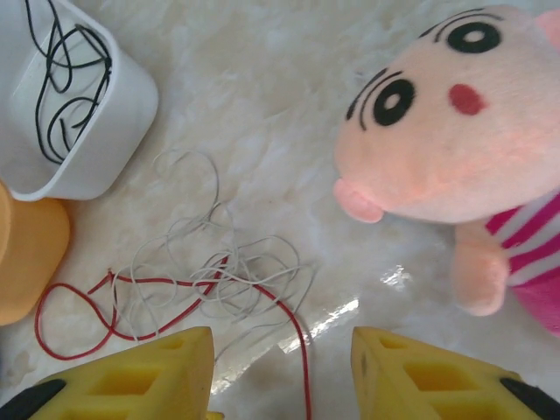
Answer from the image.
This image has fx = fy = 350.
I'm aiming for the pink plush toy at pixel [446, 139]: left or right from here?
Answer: That's right.
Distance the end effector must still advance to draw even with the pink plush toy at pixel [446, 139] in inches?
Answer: About 3in along the axis.
